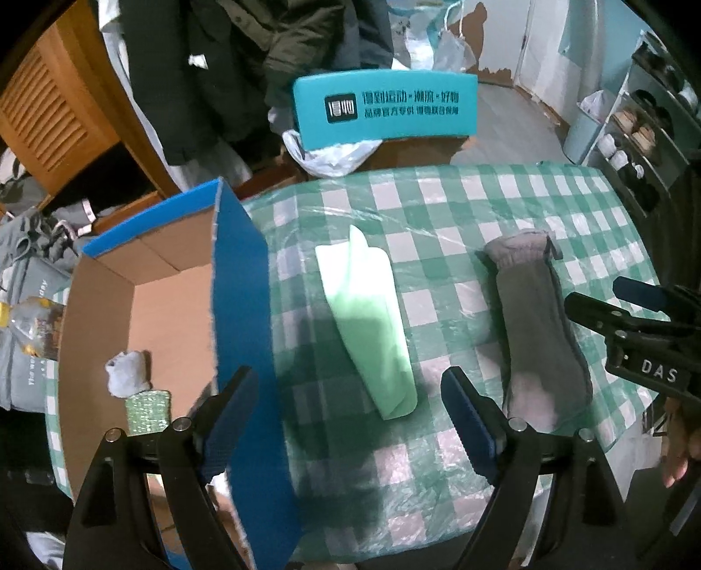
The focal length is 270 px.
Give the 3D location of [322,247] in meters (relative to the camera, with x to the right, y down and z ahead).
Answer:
(-0.026, -0.049, 0.266)

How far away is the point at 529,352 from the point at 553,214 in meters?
0.23

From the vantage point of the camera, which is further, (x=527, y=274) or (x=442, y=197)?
(x=442, y=197)

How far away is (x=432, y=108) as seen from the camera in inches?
15.06

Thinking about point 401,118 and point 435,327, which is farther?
point 401,118

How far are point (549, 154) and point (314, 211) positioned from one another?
4.112ft

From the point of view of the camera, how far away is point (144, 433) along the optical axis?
20.5cm

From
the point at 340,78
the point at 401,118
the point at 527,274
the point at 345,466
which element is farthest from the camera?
the point at 401,118

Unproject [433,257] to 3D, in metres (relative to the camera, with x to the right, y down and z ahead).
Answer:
(0.091, -0.041, 0.278)

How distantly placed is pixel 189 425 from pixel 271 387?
0.494ft

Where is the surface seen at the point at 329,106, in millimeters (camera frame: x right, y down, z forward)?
(-32, -310, 361)

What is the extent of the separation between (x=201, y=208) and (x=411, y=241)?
21.5 centimetres

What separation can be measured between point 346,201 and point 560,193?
33.2cm

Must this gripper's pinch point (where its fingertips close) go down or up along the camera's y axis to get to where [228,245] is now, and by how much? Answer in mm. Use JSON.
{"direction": "up", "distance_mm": 71}

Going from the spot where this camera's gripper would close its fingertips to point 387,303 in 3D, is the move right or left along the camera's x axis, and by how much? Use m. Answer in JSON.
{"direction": "right", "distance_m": 0.037}

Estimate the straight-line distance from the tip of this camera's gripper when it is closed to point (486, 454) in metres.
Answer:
0.08

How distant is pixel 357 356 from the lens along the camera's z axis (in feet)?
0.74

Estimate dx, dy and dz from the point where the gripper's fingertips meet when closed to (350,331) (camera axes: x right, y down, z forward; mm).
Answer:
(2, -3, 101)

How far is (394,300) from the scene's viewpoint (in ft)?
0.84

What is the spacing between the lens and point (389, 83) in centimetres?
34.1

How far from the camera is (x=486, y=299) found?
0.26 meters

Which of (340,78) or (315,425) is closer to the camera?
(315,425)

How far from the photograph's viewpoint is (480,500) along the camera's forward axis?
0.548 ft

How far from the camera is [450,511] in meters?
0.17

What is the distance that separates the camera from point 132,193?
61.9 cm

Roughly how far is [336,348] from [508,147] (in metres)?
1.15

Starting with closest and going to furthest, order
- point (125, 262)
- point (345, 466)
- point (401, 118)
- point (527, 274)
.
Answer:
point (345, 466)
point (527, 274)
point (125, 262)
point (401, 118)
